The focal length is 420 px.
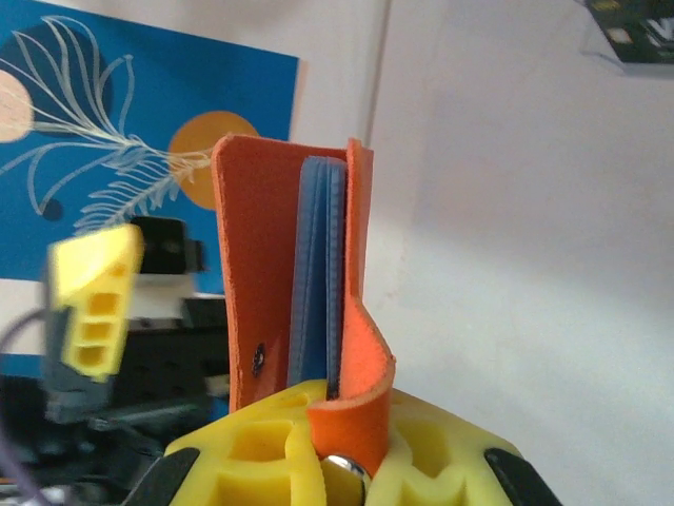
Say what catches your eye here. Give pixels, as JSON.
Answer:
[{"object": "holder", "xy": [290, 274]}]

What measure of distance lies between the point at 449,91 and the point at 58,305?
0.417 metres

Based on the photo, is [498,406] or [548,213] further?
[498,406]

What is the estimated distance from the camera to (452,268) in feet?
1.317

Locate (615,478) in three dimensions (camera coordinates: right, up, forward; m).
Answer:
(0.151, -0.121, 0.221)

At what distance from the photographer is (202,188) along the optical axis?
684 mm

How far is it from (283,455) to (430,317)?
382mm

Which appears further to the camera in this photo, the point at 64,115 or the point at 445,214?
the point at 64,115

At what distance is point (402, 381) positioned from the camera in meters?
0.481

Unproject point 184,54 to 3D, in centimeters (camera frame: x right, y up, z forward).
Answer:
(-23.5, 31.1, 64.3)

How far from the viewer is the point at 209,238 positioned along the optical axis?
699mm

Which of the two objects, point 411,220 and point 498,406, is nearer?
point 498,406

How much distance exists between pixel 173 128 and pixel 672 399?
0.678 metres

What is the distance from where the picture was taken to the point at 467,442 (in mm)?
65

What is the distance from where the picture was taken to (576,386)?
0.250m

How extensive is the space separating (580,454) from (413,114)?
1.364ft

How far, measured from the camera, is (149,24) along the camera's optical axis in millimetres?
623

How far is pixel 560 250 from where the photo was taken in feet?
0.895
